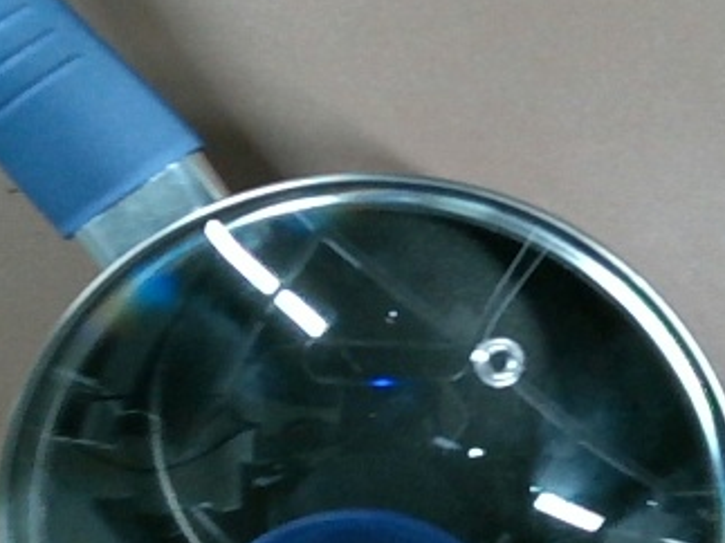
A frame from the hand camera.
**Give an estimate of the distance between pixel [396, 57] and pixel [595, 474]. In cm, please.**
13.7

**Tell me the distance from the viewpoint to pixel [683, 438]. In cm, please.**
19.0

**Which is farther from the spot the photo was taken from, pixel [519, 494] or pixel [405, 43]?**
pixel [405, 43]

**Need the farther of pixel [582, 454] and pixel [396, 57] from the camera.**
pixel [396, 57]

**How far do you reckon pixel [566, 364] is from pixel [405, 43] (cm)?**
11.5

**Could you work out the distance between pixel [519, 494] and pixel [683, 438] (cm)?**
4.2

